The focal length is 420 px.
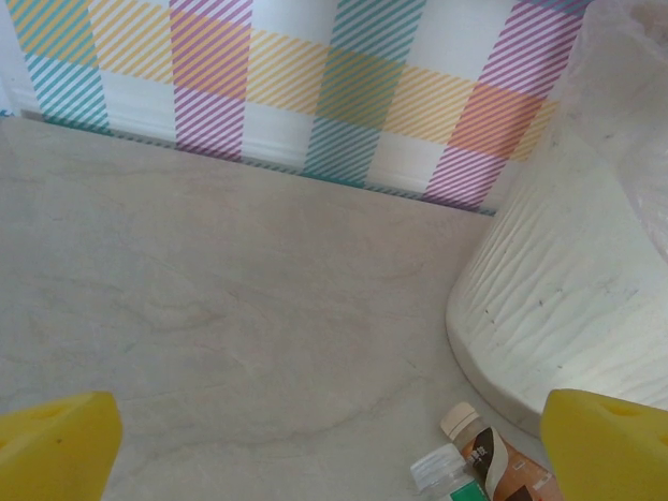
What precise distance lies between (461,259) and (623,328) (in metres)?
0.264

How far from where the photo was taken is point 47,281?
38.2 cm

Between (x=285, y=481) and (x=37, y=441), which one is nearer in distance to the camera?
(x=37, y=441)

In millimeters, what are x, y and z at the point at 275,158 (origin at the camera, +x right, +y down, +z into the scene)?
(-80, -125, 573)

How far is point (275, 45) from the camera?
0.469m

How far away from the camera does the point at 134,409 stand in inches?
12.86

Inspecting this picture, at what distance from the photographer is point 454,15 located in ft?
1.444

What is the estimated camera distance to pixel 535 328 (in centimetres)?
32.3

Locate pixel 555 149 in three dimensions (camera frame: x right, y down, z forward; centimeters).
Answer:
(15.2, -6.9, 29.1)

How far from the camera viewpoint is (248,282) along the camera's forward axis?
1.418 ft

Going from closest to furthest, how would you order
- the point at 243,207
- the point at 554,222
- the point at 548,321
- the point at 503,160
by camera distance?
the point at 554,222
the point at 548,321
the point at 243,207
the point at 503,160

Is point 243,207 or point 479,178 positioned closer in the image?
point 243,207

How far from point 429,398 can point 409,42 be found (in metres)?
0.372

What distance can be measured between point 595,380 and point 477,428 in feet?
0.320

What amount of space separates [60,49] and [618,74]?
1.804ft

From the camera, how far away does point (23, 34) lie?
46.9 centimetres

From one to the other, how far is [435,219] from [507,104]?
0.537 feet

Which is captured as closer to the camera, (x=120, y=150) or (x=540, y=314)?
(x=540, y=314)

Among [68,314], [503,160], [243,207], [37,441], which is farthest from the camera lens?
[503,160]

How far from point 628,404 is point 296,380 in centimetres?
31.7

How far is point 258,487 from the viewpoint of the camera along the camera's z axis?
1.016ft

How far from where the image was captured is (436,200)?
0.615 meters

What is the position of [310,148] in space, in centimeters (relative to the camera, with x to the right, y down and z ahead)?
(-3.1, -13.5, 56.1)
